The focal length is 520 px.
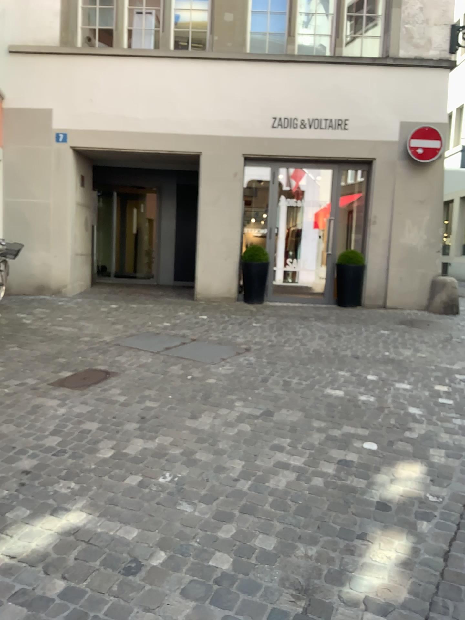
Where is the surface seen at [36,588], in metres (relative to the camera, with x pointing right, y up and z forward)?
(-0.74, -1.05, 1.94)

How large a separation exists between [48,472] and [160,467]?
59 cm

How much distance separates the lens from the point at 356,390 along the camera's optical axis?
14.0 ft

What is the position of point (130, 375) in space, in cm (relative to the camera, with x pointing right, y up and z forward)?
(-89, -58, 451)

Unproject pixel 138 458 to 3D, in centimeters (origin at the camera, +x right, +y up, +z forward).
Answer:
(-54, -85, 295)

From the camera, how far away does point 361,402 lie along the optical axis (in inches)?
156

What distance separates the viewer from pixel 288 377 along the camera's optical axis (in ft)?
15.0

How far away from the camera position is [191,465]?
2891 mm

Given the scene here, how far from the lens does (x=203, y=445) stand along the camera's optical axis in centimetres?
314

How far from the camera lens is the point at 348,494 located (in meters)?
2.64

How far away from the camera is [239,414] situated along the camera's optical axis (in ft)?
12.1

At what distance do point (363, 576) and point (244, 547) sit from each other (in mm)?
489

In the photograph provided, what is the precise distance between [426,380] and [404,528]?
2.35m

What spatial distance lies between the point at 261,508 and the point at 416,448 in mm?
1228

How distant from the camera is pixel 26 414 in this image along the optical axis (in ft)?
11.7

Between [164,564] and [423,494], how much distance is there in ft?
4.57

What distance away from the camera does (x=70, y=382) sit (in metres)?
4.23
